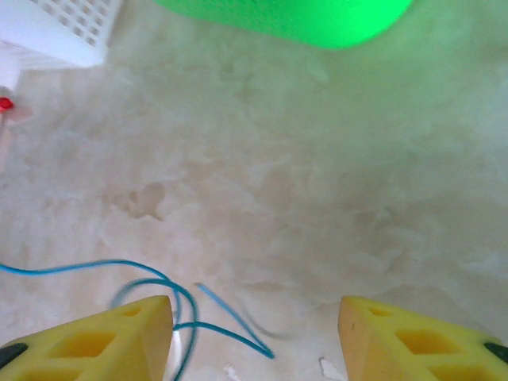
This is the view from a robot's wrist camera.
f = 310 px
the white basket at (46,33) up/down offset (gripper frame) - up by 8cm
left or right from the gripper to the white basket at (46,33) - left
the green basket at (332,24) depth - 14cm
TCP advance needed to reach the white basket at (46,33) - 22cm
